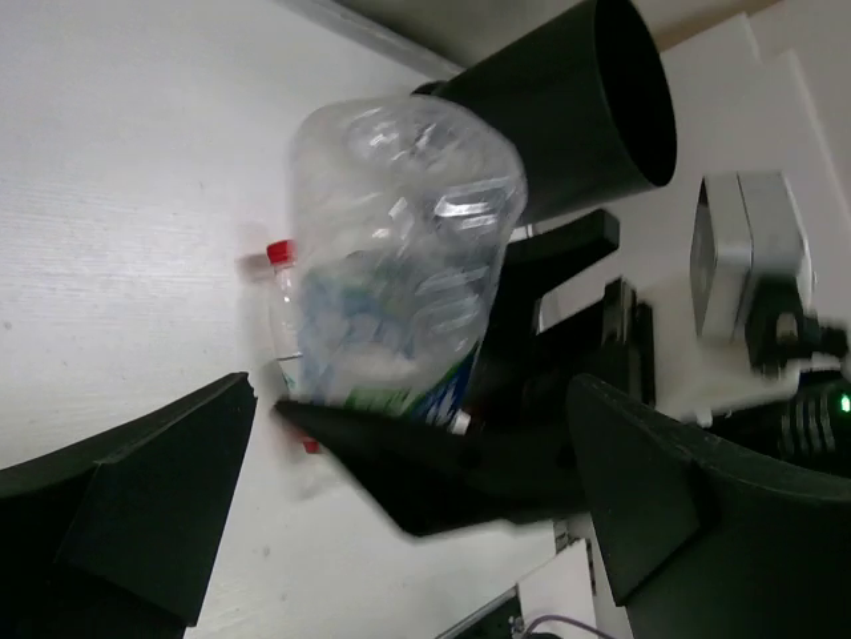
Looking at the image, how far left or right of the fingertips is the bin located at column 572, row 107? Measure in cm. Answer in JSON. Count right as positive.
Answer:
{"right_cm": 15}
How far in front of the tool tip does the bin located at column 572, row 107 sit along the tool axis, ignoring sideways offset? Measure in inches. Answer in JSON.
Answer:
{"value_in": 16}
